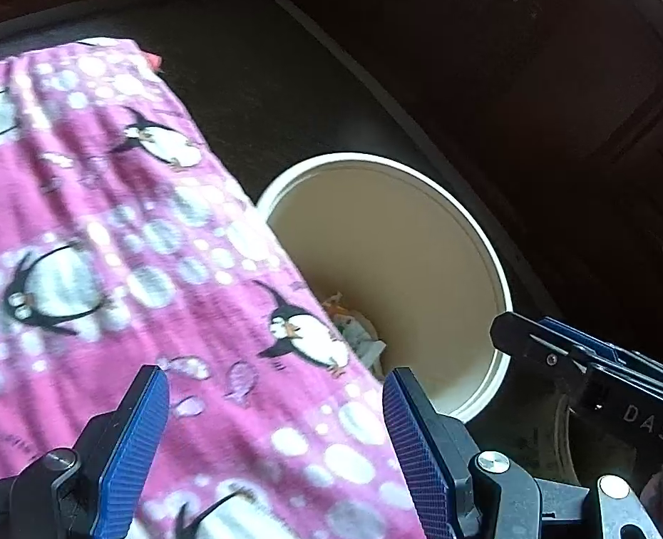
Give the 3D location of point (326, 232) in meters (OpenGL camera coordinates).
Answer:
(-0.005, 0.042, -0.493)

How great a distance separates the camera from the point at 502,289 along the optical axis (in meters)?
0.42

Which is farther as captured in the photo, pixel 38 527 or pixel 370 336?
pixel 370 336

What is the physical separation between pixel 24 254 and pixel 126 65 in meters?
0.16

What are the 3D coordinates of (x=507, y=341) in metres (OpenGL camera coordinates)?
(0.083, -0.033, -0.193)

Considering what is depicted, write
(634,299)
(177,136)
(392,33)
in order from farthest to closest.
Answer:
(392,33) → (634,299) → (177,136)

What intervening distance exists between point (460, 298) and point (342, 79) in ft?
3.17

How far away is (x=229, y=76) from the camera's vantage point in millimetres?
1068

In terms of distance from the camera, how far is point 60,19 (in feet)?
3.05

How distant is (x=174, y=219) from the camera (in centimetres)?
22.1

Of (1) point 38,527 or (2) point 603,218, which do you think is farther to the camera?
(2) point 603,218

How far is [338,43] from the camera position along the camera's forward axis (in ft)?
3.99

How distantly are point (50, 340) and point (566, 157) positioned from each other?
1003 millimetres

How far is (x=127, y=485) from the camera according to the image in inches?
3.02

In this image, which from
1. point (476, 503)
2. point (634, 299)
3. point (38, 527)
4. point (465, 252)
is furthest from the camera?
point (634, 299)

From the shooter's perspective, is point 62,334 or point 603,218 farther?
point 603,218

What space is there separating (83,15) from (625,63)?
1.38 metres

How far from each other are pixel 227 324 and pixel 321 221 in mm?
279

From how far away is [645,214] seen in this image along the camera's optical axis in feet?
2.51

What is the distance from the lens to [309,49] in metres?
1.25

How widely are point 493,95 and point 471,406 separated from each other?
32.98 inches

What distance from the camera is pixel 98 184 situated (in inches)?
8.42

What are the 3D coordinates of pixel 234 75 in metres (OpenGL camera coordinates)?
(-0.247, 0.523, -1.080)
